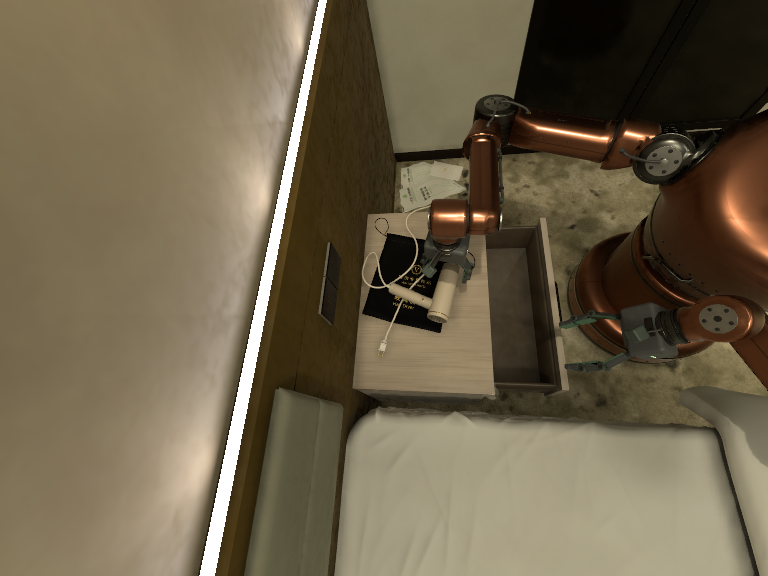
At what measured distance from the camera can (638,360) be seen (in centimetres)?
133.2

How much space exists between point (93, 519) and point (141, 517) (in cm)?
5.8

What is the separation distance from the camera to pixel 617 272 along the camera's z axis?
3.959ft

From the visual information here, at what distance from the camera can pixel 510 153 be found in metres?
1.860

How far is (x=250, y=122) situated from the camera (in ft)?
1.837

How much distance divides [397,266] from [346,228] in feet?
0.805

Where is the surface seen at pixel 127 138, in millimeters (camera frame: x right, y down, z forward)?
(-252, -147, 341)

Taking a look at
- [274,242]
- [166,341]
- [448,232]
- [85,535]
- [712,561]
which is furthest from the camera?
[712,561]

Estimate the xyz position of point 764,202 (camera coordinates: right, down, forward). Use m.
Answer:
(0.678, -0.152, 0.619)

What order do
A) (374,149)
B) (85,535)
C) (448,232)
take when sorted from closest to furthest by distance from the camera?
1. (85,535)
2. (448,232)
3. (374,149)

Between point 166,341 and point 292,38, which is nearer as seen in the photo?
point 166,341

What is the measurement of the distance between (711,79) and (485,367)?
5.247 feet

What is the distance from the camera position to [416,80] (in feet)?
4.978

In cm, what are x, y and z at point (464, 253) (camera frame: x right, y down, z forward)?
(17.7, -7.6, 76.4)

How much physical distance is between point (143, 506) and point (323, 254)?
53.0 centimetres

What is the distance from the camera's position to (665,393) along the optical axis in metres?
1.332

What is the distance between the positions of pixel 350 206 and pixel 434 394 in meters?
0.615

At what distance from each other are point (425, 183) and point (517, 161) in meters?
0.498

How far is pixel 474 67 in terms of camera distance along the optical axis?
144.9 cm

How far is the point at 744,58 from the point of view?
1358 millimetres

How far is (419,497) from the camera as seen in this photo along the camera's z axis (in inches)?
34.18

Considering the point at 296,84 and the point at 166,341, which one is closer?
the point at 166,341

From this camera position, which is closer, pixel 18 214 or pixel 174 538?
pixel 18 214
